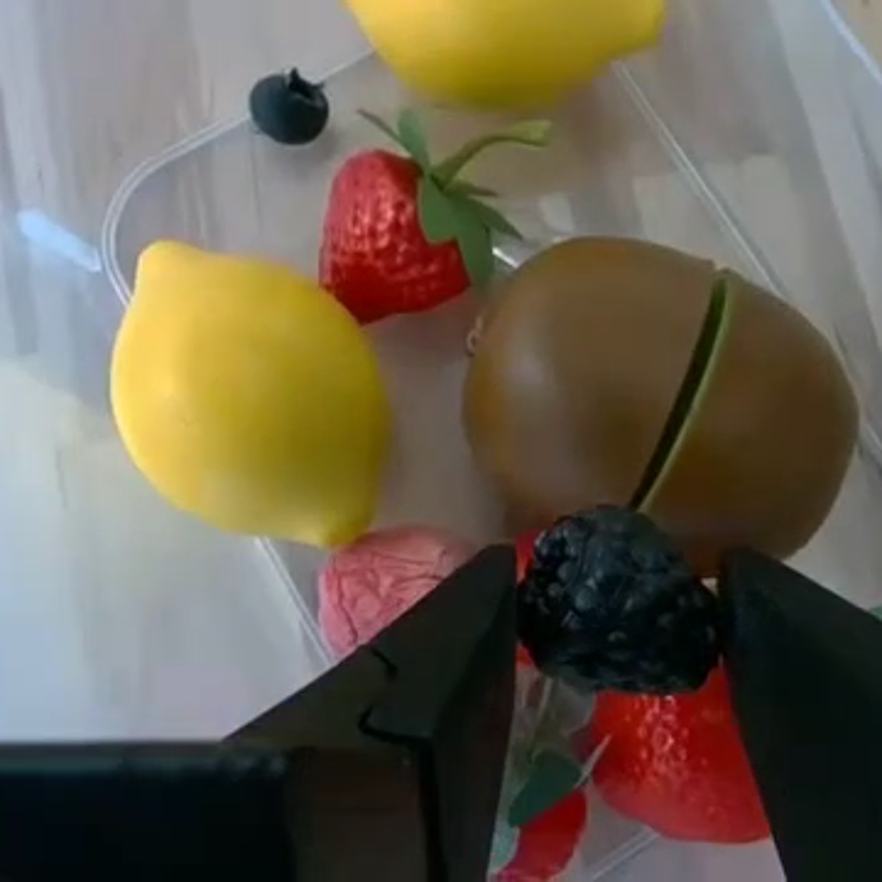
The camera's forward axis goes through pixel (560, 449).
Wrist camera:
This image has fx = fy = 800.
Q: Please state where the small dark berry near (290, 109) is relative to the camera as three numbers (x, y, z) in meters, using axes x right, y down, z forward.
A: (-0.055, -0.069, 0.160)
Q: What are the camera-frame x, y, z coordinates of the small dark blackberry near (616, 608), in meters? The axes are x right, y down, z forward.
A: (0.007, 0.019, 0.095)
